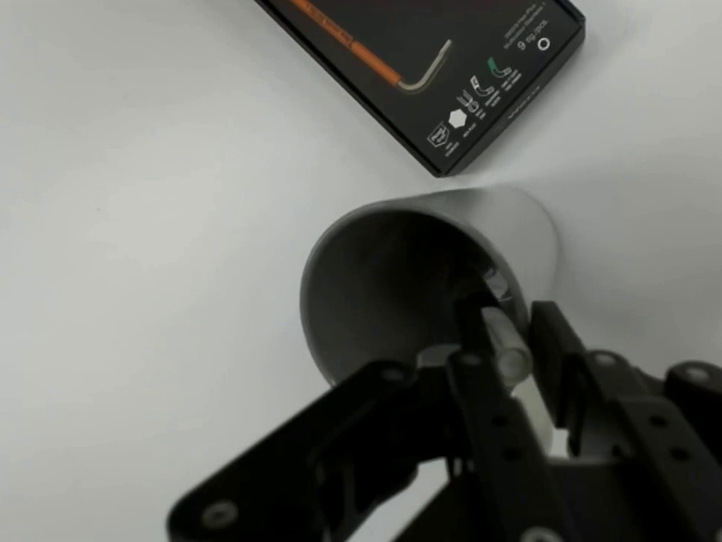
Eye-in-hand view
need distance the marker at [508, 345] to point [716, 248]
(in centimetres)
about 18.7 cm
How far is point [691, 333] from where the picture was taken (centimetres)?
about 27.9 cm
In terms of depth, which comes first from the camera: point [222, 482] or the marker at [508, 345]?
point [222, 482]
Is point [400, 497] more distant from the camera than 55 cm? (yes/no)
no
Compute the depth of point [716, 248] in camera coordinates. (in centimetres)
about 26.7 cm
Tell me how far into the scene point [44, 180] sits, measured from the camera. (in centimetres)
about 40.5 cm
